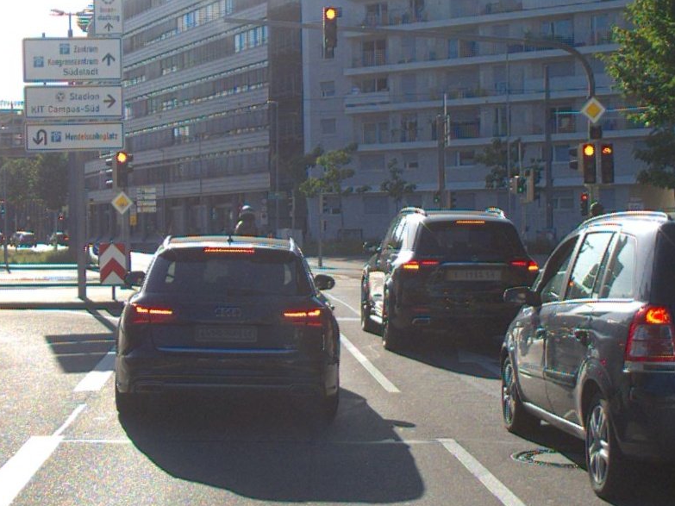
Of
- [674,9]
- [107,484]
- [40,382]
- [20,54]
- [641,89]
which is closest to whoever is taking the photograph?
[107,484]

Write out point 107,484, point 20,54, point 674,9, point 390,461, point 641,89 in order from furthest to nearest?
point 20,54 > point 641,89 > point 674,9 > point 390,461 > point 107,484

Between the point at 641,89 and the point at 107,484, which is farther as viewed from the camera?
the point at 641,89

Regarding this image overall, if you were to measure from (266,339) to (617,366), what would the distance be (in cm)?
338

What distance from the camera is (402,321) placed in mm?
17589

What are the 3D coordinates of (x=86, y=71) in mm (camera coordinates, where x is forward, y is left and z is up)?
(27551, 5014, 3468)

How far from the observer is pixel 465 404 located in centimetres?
1228

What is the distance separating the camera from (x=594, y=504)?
779 cm

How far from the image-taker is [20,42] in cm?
2732

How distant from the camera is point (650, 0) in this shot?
67.6 feet

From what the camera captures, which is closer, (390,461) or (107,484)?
(107,484)

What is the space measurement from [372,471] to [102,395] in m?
4.36

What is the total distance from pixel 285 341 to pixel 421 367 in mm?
5291

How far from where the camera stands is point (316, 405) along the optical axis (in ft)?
37.1

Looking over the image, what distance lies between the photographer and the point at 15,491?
8005 mm

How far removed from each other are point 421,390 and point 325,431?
9.53 ft

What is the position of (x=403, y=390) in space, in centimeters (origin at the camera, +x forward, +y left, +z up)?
(1350, -63, -126)

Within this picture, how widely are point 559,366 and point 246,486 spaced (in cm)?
239

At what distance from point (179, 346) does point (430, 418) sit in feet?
7.44

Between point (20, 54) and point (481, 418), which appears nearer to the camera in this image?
point (481, 418)

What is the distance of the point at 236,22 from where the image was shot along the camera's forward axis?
1165 inches

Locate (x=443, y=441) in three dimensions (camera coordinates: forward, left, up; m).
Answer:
(10.18, -0.77, -1.31)

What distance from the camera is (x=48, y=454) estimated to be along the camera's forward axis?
9.38 meters
